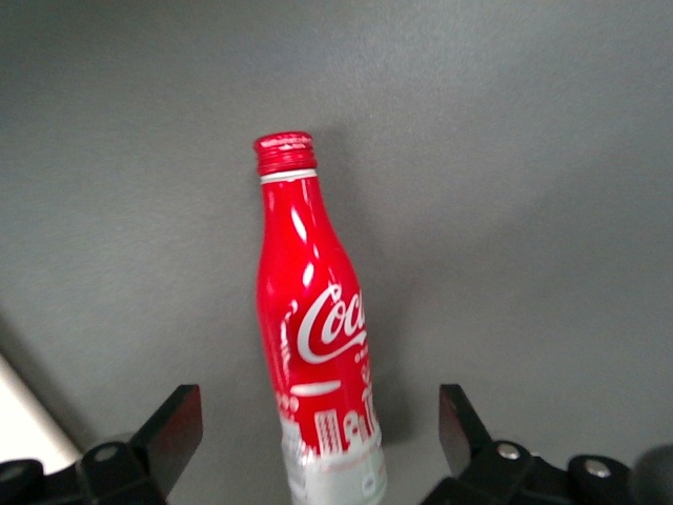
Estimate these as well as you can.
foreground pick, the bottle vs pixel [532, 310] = bottle
